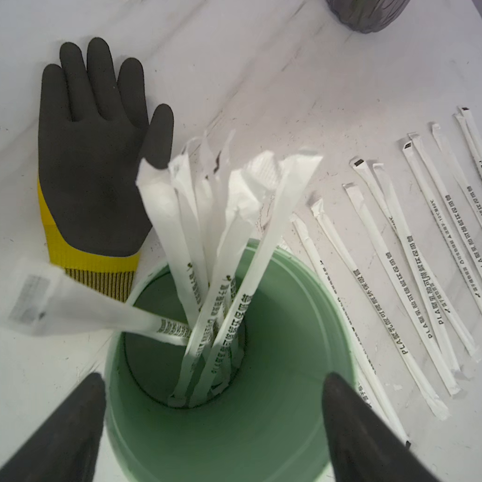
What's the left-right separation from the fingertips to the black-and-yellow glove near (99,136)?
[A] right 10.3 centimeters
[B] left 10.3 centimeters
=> B
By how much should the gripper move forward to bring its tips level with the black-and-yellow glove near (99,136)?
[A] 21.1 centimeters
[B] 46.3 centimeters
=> A
